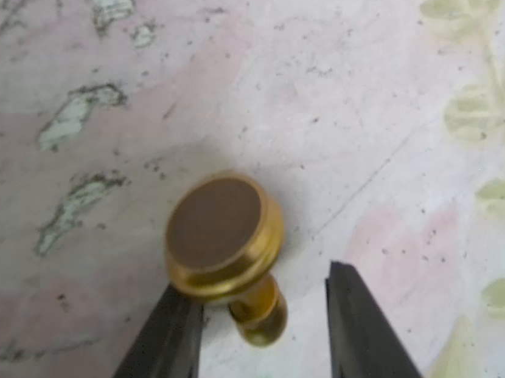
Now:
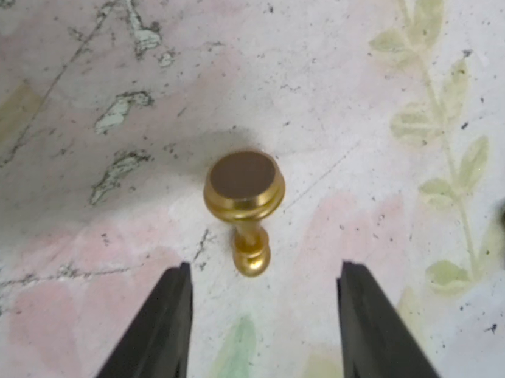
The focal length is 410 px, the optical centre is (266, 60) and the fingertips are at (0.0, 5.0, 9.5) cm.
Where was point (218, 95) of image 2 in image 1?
[221, 85]
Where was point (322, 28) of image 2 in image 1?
out of view
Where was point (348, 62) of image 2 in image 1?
[393, 34]
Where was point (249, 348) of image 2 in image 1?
out of view
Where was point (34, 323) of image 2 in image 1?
out of view
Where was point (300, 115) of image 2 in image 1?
[332, 108]
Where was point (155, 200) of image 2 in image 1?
[135, 241]
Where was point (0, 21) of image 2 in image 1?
out of view
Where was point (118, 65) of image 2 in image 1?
[69, 46]
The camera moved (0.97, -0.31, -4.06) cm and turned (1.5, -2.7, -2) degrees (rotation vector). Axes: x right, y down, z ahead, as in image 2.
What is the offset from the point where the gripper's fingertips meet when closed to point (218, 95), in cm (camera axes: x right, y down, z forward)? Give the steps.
Match in image 1: (221, 85)
Lens distortion: small
Corrected for the turn = (221, 85) rotated by (-1.5, 2.7, 2) degrees = (239, 94)
Shift in x = 239 - 218 = 21 px
Pixels from centre = 239 - 266 = -27 px
Depth = (focal length * move right - pixels from centre * move ahead) / shift = (410 * 0.97 - (-27) * (-4.06)) / 21 = (397.7 - 109.62) / 21 = 288.08 / 21 = 13.7 cm
Right of the camera = (x - centre x) * depth / focal length = (218 - 266) * 13.7 / 410 = -1.6 cm
Down from the camera = (y - centre y) * depth / focal length = (95 - 60) * 13.7 / 410 = 1.2 cm
From the fingertips = (right, down, depth) - fingertips = (-1.6, 1.2, 13.7) - (0.0, 5.0, 9.5) = (-1.6, -3.8, 4.2) cm
Is that point where the fingertips would close? no
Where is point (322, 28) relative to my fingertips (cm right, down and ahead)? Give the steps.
Match in image 1: out of view, so can't triangulate
Depth by eye: about 14.3 cm
Right of the camera = (x - centre x) * depth / focal length = (322 - 266) * 14.3 / 410 = 2.0 cm
Down from the camera = (y - centre y) * depth / focal length = (28 - 60) * 14.3 / 410 = -1.1 cm
From the fingertips = (right, down, depth) - fingertips = (2.0, -1.1, 14.3) - (0.0, 5.0, 9.5) = (2.0, -6.1, 4.8) cm
Is that point where the fingertips would close? no
